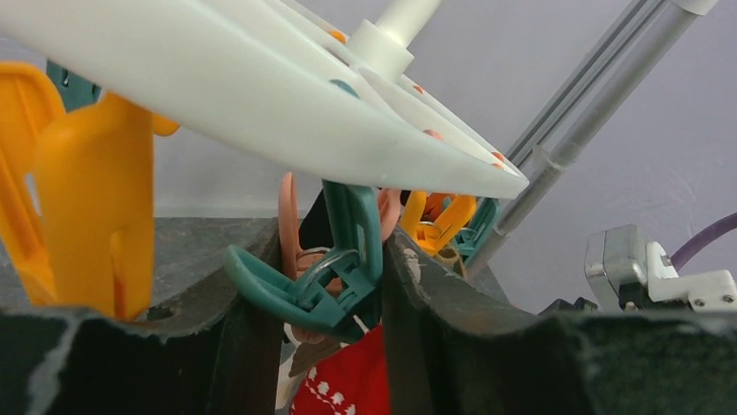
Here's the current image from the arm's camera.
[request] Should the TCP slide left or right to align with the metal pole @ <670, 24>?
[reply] right
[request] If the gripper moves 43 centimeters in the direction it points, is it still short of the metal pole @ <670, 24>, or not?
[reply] No
